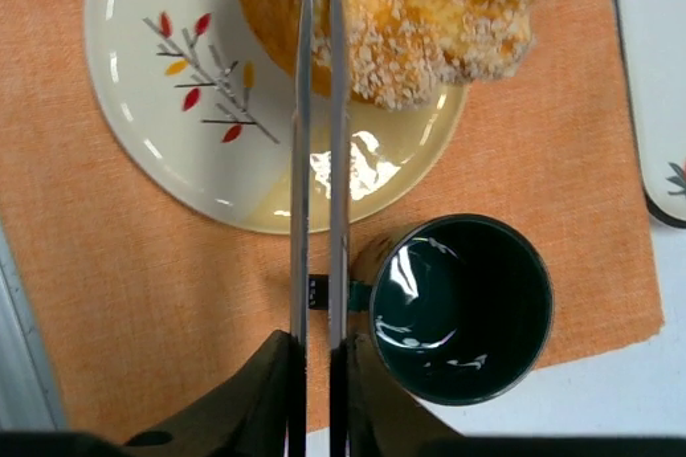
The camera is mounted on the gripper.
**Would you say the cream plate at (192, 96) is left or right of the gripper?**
Left.

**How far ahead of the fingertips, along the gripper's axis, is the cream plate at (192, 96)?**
Approx. 17 cm.

